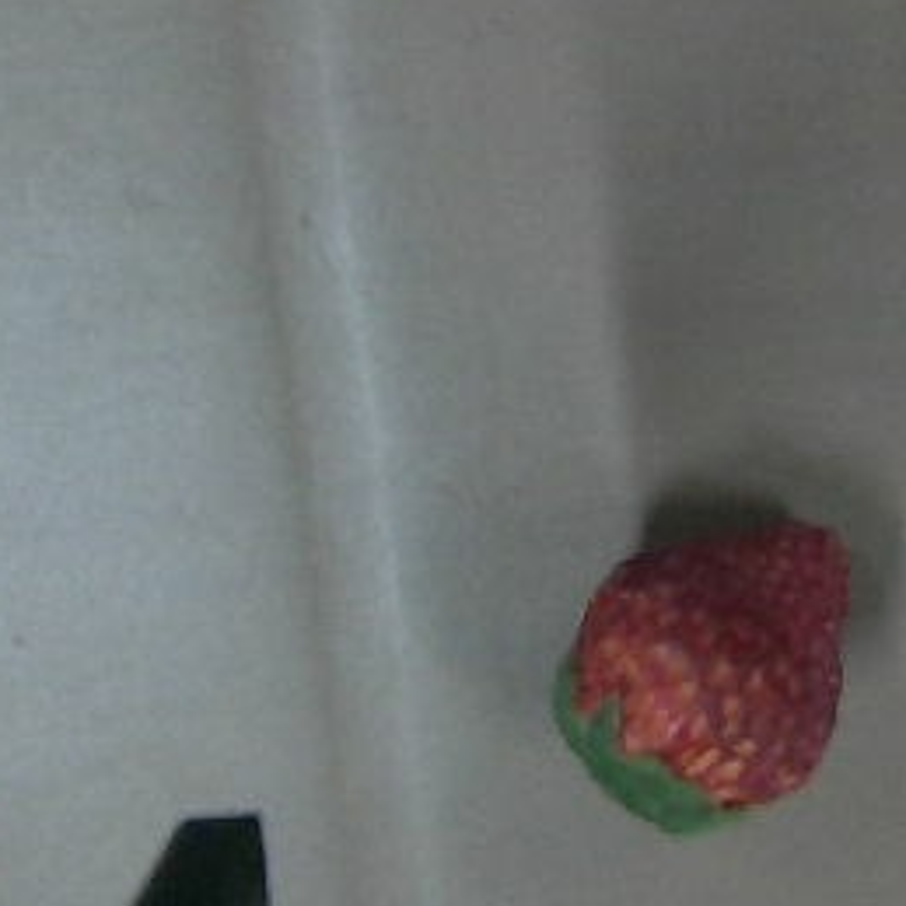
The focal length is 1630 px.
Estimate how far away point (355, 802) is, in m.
0.208
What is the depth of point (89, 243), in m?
0.192
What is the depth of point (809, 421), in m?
0.197
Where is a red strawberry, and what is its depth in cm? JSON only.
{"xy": [701, 683], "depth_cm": 17.2}
